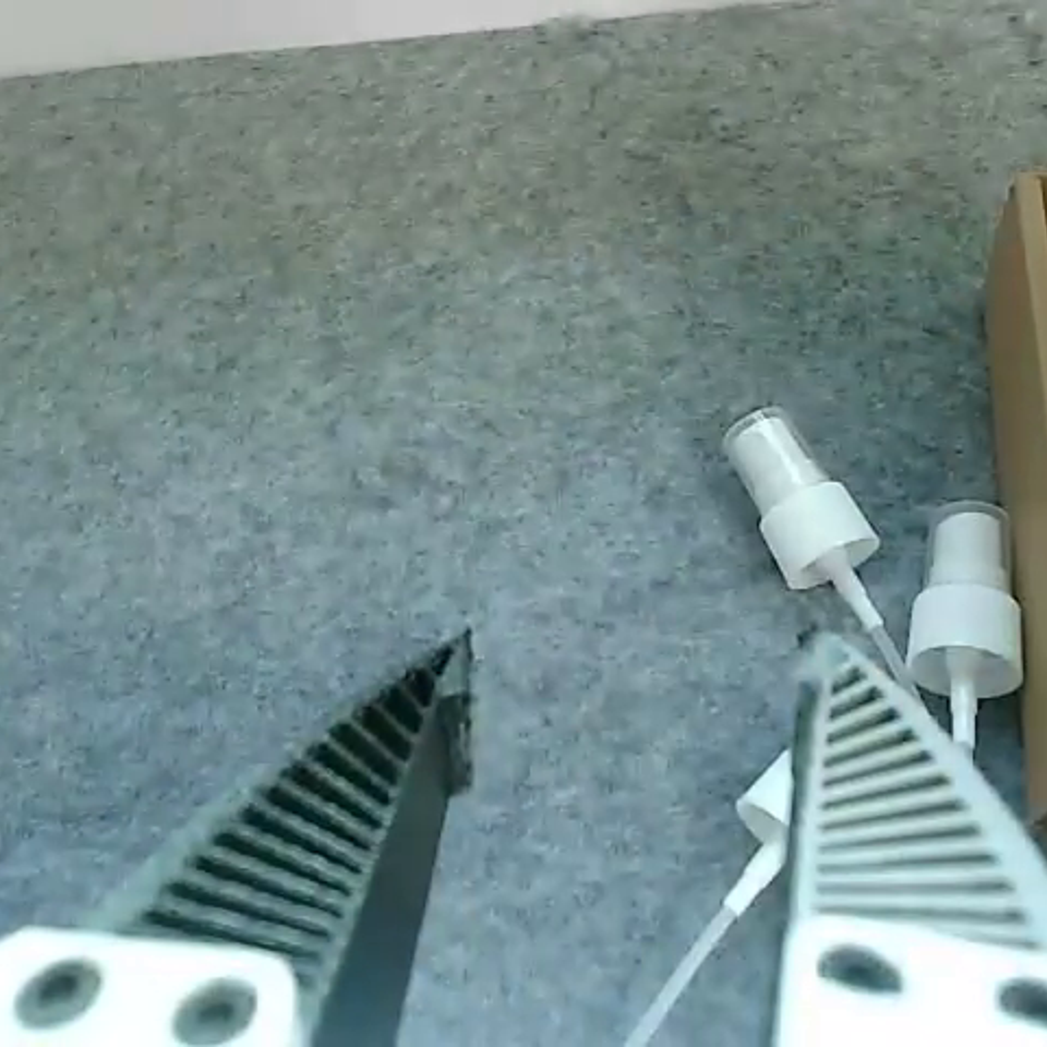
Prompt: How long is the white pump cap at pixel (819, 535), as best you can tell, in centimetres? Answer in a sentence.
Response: The physical length of the white pump cap at pixel (819, 535) comes to roughly 4.5 centimetres.

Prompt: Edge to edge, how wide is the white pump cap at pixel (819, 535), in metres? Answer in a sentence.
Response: The real width of the white pump cap at pixel (819, 535) is roughly 0.018 metres.

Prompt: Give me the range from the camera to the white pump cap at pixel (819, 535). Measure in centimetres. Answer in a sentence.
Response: The depth of the white pump cap at pixel (819, 535) is 22.5 centimetres.

